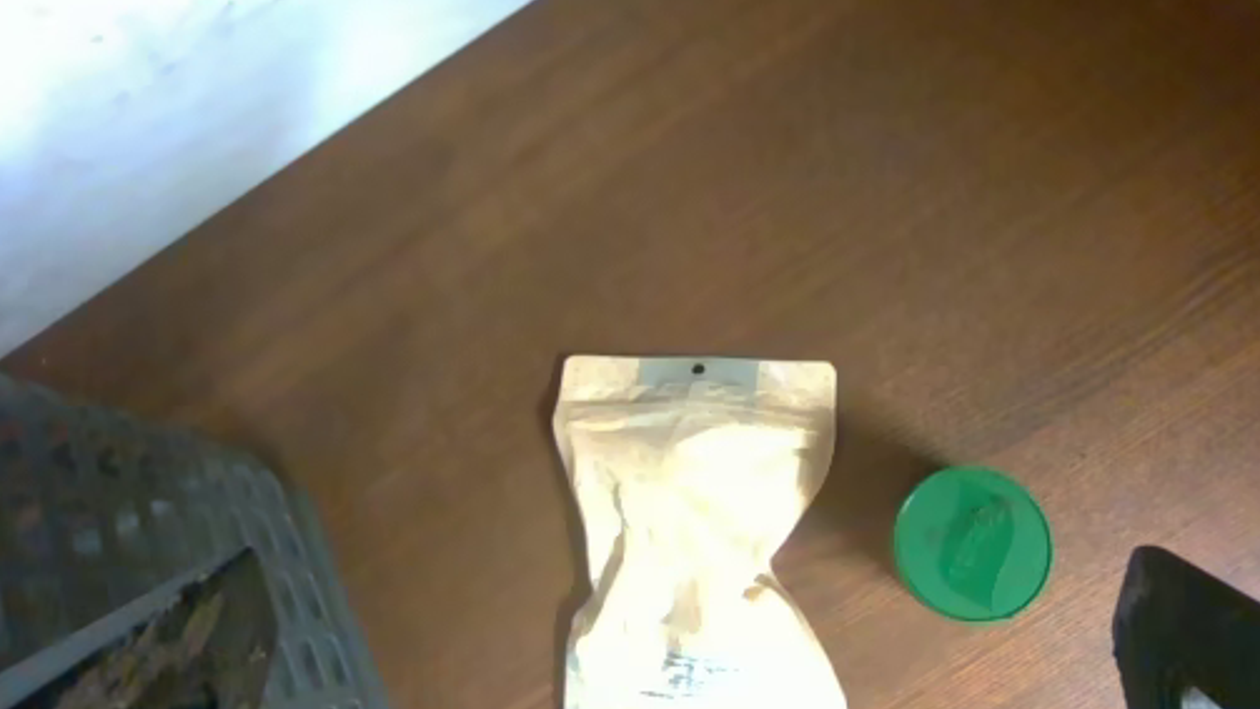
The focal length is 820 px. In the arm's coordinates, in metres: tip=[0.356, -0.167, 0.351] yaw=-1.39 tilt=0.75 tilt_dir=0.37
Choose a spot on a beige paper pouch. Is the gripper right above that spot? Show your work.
Beige paper pouch: at (695, 434)
Where the gripper would land: (824, 556)
Gap right in the picture ≈ -0.064 m
Gap up in the picture ≈ 0.062 m
Picture right, in the arm's axes = (cos(yaw), sin(yaw)) = (cos(-1.39), sin(-1.39)) = (0.180, -0.984)
Picture up, in the arm's axes = (-sin(yaw), cos(yaw)) = (0.984, 0.180)
Move = gap right × picture right + gap up × picture up = -0.064 × (0.180, -0.984) + 0.062 × (0.984, 0.180) = (0.049, 0.074) m
Target = tip + move = (0.356, -0.167) + (0.049, 0.074) = (0.405, -0.093) m
Length of the move = √(0.049² + 0.074²) = 0.089 m
Lined up (within 0.02 m)? 0.089 ≥ 0.02, so no
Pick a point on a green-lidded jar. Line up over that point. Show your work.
Green-lidded jar: at (973, 544)
Where the gripper would land: (824, 556)
Gap right in the picture ≈ 0.067 m
Gap up in the picture ≈ 0.006 m
Picture right, in the arm's axes = (cos(yaw), sin(yaw)) = (cos(-1.39), sin(-1.39)) = (0.180, -0.984)
Picture up, in the arm's axes = (-sin(yaw), cos(yaw)) = (0.984, 0.180)
Move = gap right × picture right + gap up × picture up = 0.067 × (0.180, -0.984) + 0.006 × (0.984, 0.180) = (0.018, -0.065) m
Target = tip + move = (0.356, -0.167) + (0.018, -0.065) = (0.374, -0.232) m
Length of the move = √(0.018² + (-0.065)²) = 0.067 m
Lined up before the move (within 0.02 m)? 0.067 ≥ 0.02, so no
